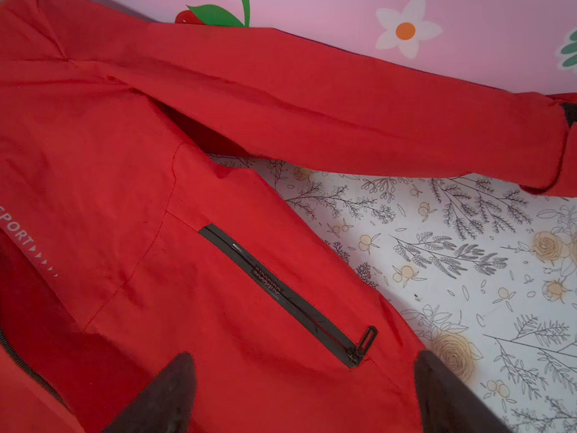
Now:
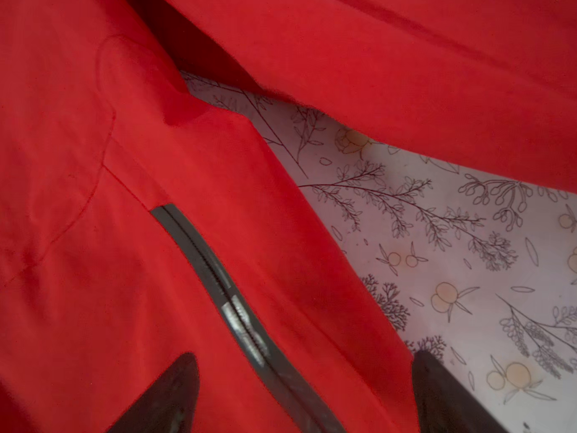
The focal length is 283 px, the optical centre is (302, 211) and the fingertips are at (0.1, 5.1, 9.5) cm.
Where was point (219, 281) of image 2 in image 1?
[248, 261]
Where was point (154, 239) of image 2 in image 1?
[202, 247]
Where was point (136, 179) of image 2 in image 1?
[189, 215]
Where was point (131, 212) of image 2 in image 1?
[185, 235]
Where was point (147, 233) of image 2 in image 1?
[197, 245]
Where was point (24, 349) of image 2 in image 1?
[133, 328]
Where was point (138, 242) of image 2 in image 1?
[191, 252]
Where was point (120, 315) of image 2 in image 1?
[187, 296]
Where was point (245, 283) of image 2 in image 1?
[263, 257]
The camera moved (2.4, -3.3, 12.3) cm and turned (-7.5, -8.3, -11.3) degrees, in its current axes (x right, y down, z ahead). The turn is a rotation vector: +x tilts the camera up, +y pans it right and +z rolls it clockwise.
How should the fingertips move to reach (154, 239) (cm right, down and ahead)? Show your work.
In image 1: (202, 247)
Lens distortion: small
Without the rotation = (202, 247) rotated by (7.5, 8.3, 11.3) degrees = (245, 194)
Parallax in x = 245 - 154 = 91 px
Pixels from centre = 245 - 302 = -57 px
Depth = (focal length × move right - pixels from centre × move ahead) / parallax = (283 × 2.4 - (-57) × 12.3) / 91 = (679.2 - (-701.1)) / 91 = 1380.3 / 91 = 15.2 cm
Right of the camera = (x - centre x) × depth / focal length = (154 - 302) × 15.2 / 283 = -7.9 cm
Down from the camera = (y - centre y) × depth / focal length = (239 - 211) × 15.2 / 283 = 1.5 cm
From the fingertips = (right, down, depth) - fingertips = (-7.9, 1.5, 15.2) - (0.1, 5.1, 9.5) = (-8.0, -3.6, 5.7) cm
Between the fingers? no
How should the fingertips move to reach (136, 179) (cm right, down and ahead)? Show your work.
In image 1: (189, 215)
Lens distortion: small
Without the rotation = (189, 215) rotated by (7.5, 8.3, 11.3) degrees = (238, 161)
Parallax in x = 238 - 136 = 102 px
Pixels from centre = 238 - 302 = -64 px
Depth = (focal length × move right - pixels from centre × move ahead) / parallax = (283 × 2.4 - (-64) × 12.3) / 102 = (679.2 - (-787.2)) / 102 = 1466.4 / 102 = 14.4 cm
Right of the camera = (x - centre x) × depth / focal length = (136 - 302) × 14.4 / 283 = -8.4 cm
Down from the camera = (y - centre y) × depth / focal length = (179 - 211) × 14.4 / 283 = -1.6 cm
From the fingertips = (right, down, depth) - fingertips = (-8.4, -1.6, 14.4) - (0.1, 5.1, 9.5) = (-8.5, -6.7, 4.9) cm
Between the fingers? no
